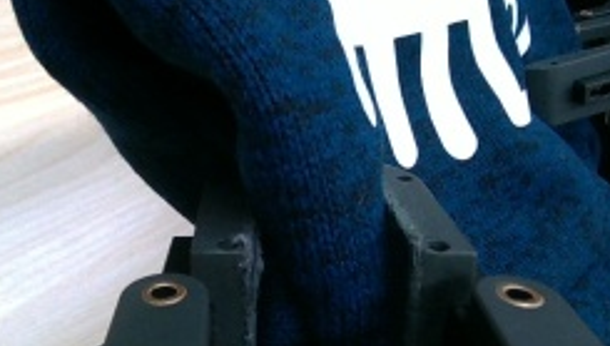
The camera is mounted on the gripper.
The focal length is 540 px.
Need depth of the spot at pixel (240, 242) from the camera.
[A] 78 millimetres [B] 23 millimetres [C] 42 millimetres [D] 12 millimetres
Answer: [A] 78 millimetres
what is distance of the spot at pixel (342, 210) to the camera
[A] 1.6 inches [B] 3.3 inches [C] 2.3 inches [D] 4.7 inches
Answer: [B] 3.3 inches
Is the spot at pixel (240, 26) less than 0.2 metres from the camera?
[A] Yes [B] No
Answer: [A] Yes
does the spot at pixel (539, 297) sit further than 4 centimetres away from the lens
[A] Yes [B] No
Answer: [A] Yes
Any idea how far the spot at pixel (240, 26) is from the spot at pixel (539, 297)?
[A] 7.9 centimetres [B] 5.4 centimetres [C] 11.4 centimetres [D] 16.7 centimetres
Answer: [B] 5.4 centimetres
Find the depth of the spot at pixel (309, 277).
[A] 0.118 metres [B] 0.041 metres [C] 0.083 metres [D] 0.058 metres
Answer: [C] 0.083 metres
